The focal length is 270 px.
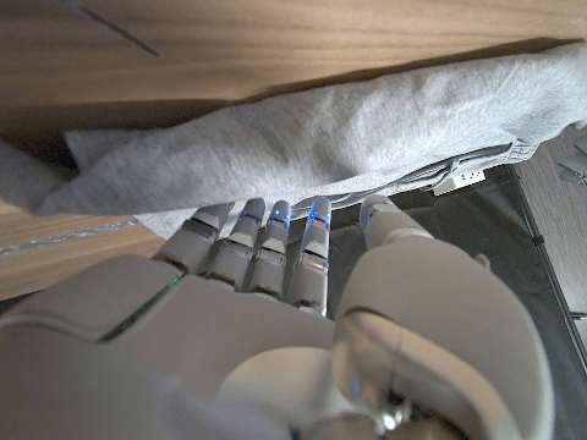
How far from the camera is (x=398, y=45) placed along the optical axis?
0.392ft

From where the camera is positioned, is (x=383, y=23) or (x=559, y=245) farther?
(x=559, y=245)

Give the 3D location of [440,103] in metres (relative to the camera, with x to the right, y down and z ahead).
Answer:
(0.080, -0.059, 0.151)

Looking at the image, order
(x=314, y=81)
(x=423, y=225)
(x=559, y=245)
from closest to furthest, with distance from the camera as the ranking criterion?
1. (x=314, y=81)
2. (x=423, y=225)
3. (x=559, y=245)

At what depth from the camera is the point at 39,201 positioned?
98mm

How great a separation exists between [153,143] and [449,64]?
0.508 feet

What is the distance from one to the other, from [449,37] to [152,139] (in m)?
0.136

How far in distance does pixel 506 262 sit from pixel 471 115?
2.862 ft

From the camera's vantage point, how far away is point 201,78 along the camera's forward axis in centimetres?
9.9

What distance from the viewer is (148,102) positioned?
0.337 feet

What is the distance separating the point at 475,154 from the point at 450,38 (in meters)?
0.264

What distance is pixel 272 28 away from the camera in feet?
0.287

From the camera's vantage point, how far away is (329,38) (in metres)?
0.101

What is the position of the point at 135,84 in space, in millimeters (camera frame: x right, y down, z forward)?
(-54, -42, 92)

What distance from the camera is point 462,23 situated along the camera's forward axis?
0.392 feet

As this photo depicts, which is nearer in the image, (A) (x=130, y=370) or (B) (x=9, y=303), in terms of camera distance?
(A) (x=130, y=370)

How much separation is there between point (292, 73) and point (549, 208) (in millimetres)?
2138

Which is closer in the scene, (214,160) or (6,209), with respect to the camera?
(214,160)

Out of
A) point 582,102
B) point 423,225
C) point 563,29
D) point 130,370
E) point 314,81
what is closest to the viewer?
point 130,370

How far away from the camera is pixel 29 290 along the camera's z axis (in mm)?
371

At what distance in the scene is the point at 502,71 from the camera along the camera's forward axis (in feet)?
0.515

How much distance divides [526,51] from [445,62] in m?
0.064

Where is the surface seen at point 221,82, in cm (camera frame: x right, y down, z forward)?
(-2.7, -4.9, 10.4)
